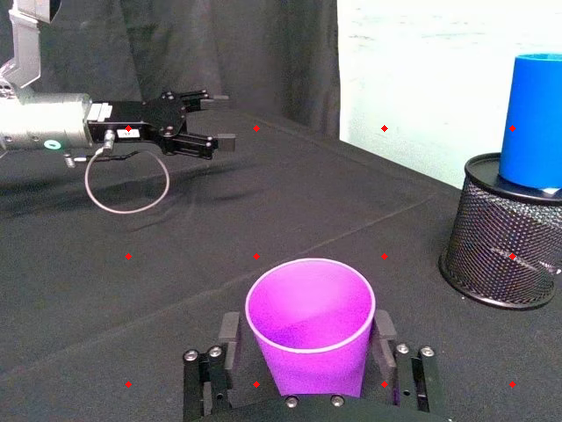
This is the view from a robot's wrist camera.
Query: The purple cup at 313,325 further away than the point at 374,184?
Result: no
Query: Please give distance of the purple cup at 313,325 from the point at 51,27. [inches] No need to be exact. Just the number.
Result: 29
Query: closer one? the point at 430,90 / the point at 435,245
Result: point at 435,245
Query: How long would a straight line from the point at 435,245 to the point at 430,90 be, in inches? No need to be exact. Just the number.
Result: 21
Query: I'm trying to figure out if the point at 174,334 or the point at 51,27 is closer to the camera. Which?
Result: point at 174,334
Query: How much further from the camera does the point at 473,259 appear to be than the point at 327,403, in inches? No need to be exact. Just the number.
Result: 7
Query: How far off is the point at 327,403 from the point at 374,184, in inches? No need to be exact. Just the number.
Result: 16
